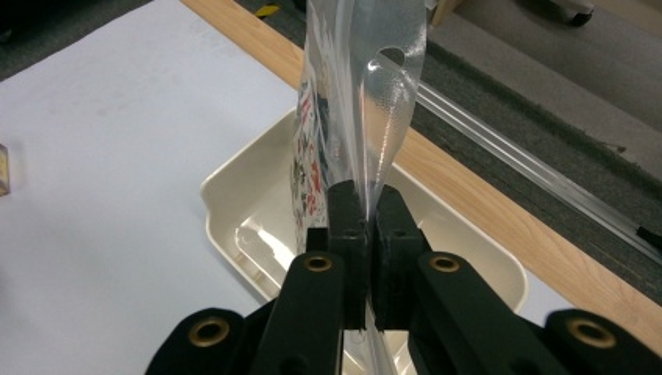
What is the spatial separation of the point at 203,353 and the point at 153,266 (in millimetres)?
308

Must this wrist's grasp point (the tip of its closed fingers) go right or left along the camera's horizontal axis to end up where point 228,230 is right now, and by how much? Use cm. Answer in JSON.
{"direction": "left", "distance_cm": 10.4}

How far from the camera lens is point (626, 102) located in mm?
1247

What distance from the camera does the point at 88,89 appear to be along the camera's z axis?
15.73 inches

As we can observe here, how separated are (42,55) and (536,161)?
179.4 centimetres

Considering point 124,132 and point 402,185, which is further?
point 124,132

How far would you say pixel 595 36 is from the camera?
4.563ft

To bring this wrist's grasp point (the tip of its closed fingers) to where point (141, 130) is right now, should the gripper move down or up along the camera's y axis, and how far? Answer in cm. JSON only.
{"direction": "up", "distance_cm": 7.3}

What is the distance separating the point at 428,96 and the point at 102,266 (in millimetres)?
1136

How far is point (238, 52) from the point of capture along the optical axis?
438mm

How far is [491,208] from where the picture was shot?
385 mm

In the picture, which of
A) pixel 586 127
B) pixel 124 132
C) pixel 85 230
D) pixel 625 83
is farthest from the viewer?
pixel 625 83

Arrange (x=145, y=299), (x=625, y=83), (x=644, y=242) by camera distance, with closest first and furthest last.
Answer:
(x=145, y=299) < (x=644, y=242) < (x=625, y=83)

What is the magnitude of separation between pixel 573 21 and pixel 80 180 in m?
1.82

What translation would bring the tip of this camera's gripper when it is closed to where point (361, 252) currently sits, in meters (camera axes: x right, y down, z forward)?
(-0.002, 0.007, -0.032)

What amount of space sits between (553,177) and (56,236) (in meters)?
1.27

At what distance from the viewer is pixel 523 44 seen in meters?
1.35

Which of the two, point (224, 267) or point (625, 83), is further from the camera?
point (625, 83)

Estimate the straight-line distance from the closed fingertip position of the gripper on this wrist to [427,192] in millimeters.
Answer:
169

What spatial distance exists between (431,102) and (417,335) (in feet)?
4.01

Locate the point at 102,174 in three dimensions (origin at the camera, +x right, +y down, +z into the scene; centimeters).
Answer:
(-24.0, -1.5, 35.5)

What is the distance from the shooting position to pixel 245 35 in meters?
0.48

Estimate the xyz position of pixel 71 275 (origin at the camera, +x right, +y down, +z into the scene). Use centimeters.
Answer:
(-23.9, 8.1, 31.0)

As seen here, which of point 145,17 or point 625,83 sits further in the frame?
point 625,83

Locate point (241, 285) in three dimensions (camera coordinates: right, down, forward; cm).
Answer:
(-8.3, 9.1, 31.6)

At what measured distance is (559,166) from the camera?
3.681ft

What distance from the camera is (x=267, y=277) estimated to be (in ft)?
1.04
